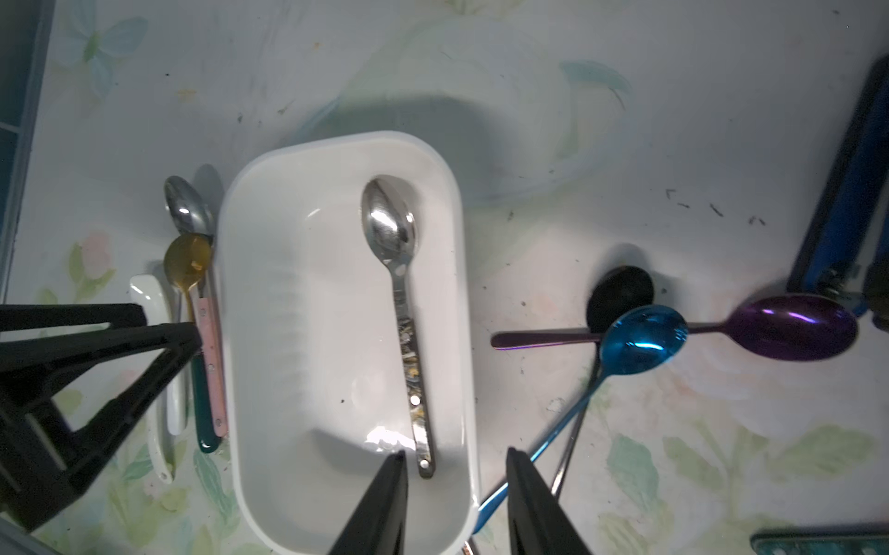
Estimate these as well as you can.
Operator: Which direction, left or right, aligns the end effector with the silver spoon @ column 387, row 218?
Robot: left
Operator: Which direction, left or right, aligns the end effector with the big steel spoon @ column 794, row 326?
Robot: right
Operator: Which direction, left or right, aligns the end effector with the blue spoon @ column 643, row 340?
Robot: right
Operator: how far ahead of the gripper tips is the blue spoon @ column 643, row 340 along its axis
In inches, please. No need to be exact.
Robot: 4 inches
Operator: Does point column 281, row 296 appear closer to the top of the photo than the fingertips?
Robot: yes
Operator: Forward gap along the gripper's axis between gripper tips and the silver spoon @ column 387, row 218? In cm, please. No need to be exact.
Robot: 15 centimetres
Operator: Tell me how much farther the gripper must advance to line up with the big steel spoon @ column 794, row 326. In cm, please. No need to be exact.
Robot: 10 centimetres
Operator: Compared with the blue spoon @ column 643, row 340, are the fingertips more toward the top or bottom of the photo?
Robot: bottom
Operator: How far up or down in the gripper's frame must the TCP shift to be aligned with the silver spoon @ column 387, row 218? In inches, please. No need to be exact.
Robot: up by 1 inch
